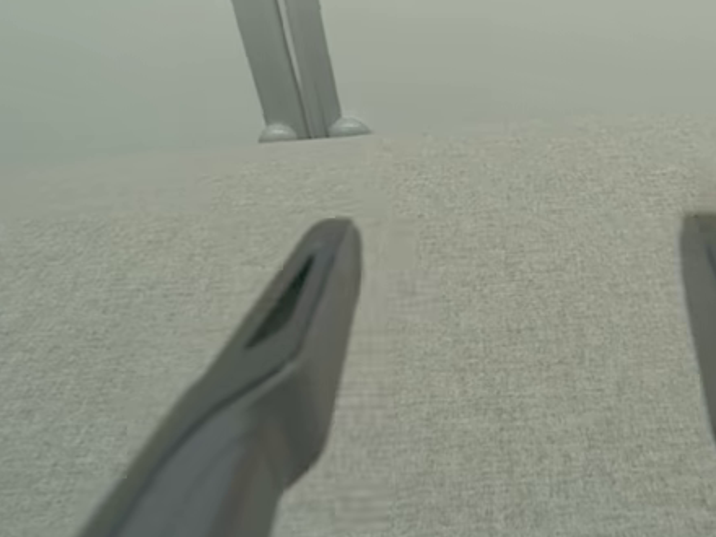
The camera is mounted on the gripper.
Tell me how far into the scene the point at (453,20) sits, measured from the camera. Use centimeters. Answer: 69.7 centimeters
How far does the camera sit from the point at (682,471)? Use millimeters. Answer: 240 millimeters
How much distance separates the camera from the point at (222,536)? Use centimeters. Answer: 7.3 centimeters
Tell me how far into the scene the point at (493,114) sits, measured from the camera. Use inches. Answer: 29.3 inches
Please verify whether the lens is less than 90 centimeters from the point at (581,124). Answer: yes
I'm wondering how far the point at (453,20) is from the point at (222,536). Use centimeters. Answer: 67.7 centimeters
